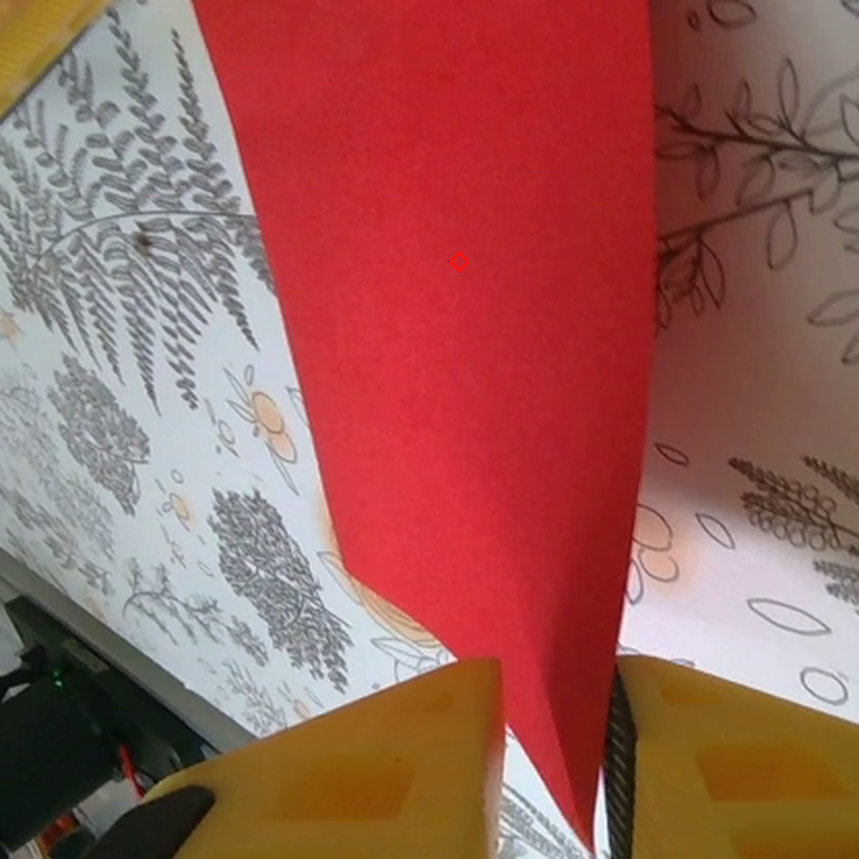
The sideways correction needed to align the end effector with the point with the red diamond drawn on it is 1.3 cm to the left.
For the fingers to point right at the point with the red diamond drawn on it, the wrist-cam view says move up.
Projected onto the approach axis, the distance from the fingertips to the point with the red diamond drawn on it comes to 3.8 cm.
